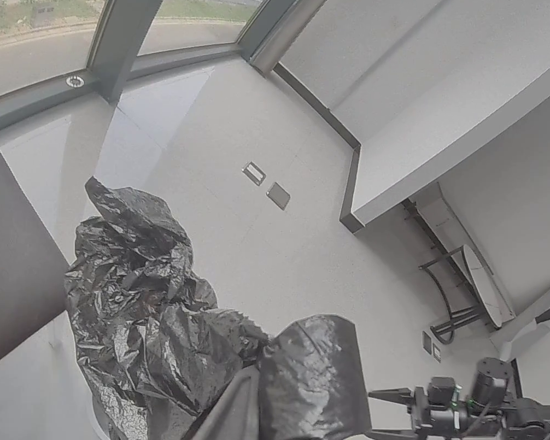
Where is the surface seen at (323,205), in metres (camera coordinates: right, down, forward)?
(0.298, -0.090, 1.721)

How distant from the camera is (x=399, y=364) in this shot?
140.7cm

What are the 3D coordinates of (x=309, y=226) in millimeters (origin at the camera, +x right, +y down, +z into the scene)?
(183, 32, 1494)

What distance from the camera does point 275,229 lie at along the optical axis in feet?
4.26

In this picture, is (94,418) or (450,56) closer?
(94,418)

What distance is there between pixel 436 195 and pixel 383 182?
116.3cm

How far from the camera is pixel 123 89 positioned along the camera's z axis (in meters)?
1.11

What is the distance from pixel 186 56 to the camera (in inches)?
58.16

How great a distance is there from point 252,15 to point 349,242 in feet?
6.07

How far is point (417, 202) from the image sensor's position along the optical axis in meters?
2.58

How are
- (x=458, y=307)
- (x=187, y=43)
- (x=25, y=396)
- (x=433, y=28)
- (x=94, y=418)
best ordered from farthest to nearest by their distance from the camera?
(x=458, y=307) > (x=433, y=28) > (x=187, y=43) > (x=25, y=396) > (x=94, y=418)

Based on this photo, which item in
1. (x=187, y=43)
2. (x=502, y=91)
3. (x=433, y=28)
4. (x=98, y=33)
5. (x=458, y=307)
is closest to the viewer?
(x=98, y=33)

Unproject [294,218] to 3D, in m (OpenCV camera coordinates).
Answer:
(0.098, -0.006, 1.436)

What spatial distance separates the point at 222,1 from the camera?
1.41 m

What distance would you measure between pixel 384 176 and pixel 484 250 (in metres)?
1.90

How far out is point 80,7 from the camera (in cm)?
67.5

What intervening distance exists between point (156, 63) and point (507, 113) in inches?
68.77

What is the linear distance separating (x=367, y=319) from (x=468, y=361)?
162.9 centimetres

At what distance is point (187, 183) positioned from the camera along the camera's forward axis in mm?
1093

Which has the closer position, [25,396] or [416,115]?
[25,396]

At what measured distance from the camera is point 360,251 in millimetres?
1722

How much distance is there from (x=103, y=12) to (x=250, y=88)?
1.26 meters
